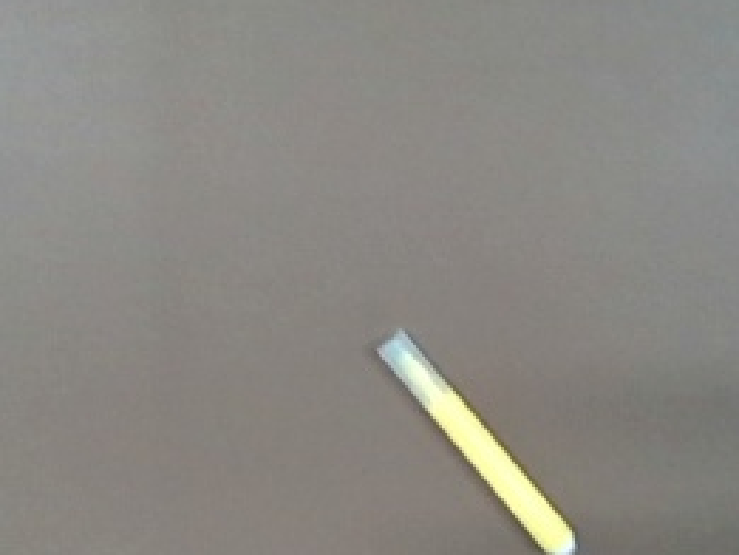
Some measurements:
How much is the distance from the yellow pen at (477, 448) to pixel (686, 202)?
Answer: Measured point to point, the yellow pen at (477, 448) and pixel (686, 202) are 14.7 cm apart.
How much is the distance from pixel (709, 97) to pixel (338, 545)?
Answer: Measured point to point, pixel (709, 97) and pixel (338, 545) are 26.8 cm apart.
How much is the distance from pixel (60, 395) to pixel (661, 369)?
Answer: Measured point to point, pixel (60, 395) and pixel (661, 369) are 28.2 cm apart.
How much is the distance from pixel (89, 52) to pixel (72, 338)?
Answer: Measured point to point, pixel (89, 52) and pixel (72, 338) are 13.2 cm apart.
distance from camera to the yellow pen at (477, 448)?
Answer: Relative to the camera, the yellow pen at (477, 448) sits at a depth of 51.0 cm.
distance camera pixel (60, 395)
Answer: Pixel (60, 395) appears at a camera distance of 50.8 cm.
